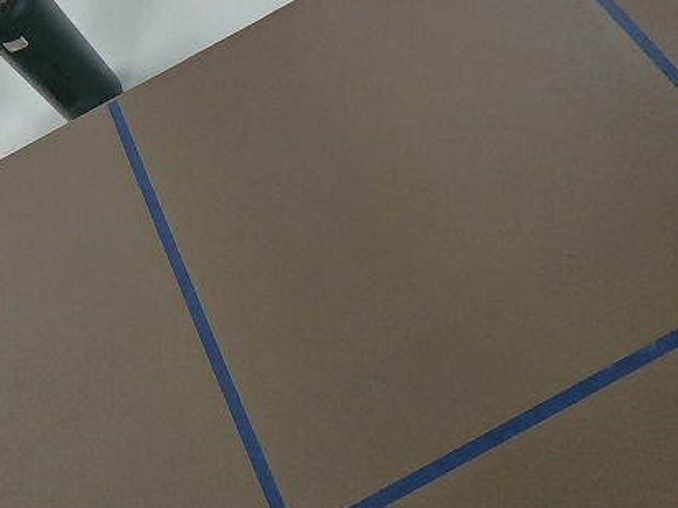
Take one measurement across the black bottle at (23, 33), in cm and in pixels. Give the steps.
Physical size ≈ 6.7 cm
Opposite edges: (1, 55), (55, 2)
Size in pixels = √((55 − 1)² + (55 − 2)²) = 76 px
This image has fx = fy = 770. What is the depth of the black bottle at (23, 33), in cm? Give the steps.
Depth = focal length × physical size ÷ size in pixels = 770 × 6.7 ÷ 76 = 67.9 cm
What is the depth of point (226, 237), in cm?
60.3
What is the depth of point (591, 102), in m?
0.580
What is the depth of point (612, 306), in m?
0.514
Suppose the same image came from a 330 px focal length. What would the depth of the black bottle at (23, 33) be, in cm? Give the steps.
Depth = focal length × physical size ÷ size in pixels = 330 × 6.7 ÷ 76 = 29.1 cm
